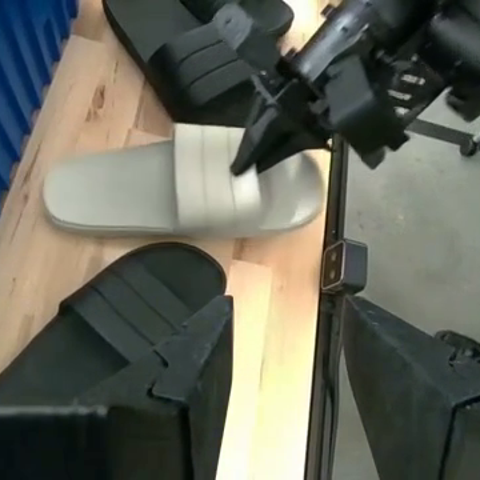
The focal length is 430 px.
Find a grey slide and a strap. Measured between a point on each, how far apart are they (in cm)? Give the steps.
Grey slide: at (158, 188), depth ~ 41.3 cm
Strap: at (218, 195), depth ~ 37.5 cm
Offset in the image plane ~ 6.2 cm
Depth offset = 41.3 - 37.5 = 3.8 cm
Straight-line distance = sqrt(offset in the image plane**2 + depth offset**2) = sqrt(6.2**2 + 3.8**2) = 7.3 cm
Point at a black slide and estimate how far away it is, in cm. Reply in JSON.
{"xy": [128, 311], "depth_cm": 33.8}
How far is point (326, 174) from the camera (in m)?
0.490
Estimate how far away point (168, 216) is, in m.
0.398
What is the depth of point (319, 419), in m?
0.402
